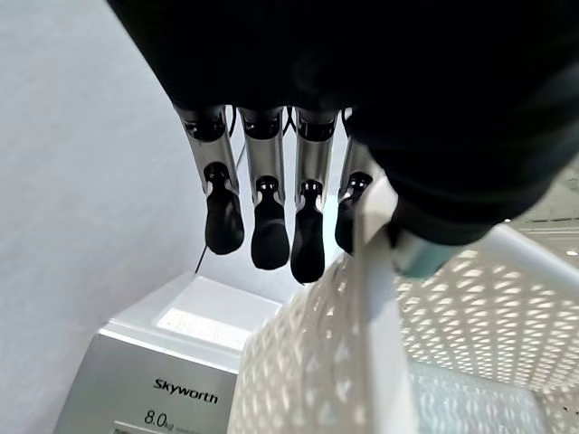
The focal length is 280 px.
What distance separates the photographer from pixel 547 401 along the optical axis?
0.275 m

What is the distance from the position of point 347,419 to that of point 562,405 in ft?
1.085

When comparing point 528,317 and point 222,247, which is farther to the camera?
point 528,317

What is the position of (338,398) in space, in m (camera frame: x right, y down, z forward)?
(0.014, 0.055, 0.094)

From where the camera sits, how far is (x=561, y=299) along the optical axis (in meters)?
0.185

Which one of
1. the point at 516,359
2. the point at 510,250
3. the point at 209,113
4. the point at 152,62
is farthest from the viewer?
the point at 516,359

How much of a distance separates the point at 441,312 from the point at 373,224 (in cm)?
16.3

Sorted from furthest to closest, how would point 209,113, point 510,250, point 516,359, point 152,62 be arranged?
point 516,359 → point 510,250 → point 209,113 → point 152,62

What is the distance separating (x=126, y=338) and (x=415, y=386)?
0.272 meters

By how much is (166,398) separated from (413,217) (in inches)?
10.35

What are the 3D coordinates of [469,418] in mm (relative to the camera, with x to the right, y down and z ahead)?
(171, 182, 275)

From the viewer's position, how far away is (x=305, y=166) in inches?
4.86

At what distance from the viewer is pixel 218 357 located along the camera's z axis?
25.7 cm

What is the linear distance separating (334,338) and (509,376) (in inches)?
10.25

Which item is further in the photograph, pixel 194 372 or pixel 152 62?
pixel 194 372

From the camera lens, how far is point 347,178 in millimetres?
117

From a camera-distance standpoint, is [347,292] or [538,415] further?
[538,415]

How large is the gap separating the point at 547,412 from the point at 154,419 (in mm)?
374

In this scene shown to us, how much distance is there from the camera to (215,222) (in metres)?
0.117

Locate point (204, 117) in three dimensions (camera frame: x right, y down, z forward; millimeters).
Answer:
(-33, -42, 100)

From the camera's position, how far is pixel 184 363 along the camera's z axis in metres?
0.245

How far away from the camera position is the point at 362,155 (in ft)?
0.350

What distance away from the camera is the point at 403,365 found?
3.11 inches
